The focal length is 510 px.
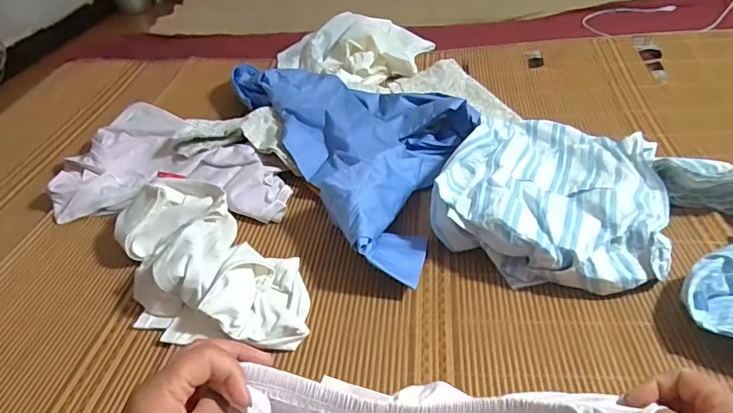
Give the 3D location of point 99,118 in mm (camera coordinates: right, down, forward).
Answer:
(-541, -179, 1025)

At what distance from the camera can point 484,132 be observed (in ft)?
2.44

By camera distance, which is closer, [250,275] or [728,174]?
[250,275]

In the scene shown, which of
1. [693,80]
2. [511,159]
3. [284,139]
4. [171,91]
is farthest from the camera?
[171,91]

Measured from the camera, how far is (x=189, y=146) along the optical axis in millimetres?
846

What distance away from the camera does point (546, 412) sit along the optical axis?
38.0cm

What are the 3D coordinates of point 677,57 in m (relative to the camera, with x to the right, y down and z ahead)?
(0.623, -0.298, 1.010)

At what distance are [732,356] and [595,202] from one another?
0.711ft

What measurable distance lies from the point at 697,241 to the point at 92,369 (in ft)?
2.43

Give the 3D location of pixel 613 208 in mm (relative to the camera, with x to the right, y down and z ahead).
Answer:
(296, 2, 604)

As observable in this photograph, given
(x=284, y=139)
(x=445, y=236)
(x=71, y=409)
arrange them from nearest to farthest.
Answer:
1. (x=71, y=409)
2. (x=445, y=236)
3. (x=284, y=139)

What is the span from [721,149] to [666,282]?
1.135 feet

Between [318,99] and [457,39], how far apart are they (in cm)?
51.6

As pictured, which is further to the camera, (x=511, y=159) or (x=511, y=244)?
(x=511, y=159)

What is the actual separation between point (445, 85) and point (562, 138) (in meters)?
0.31

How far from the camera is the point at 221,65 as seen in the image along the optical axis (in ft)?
4.02

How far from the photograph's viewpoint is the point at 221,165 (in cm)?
79.8

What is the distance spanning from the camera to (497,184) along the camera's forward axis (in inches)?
25.01

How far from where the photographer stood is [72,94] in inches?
42.59

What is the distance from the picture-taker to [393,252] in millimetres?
622

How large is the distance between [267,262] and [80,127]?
2.071ft

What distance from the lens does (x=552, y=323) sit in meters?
0.55

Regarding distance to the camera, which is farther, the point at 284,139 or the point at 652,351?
the point at 284,139
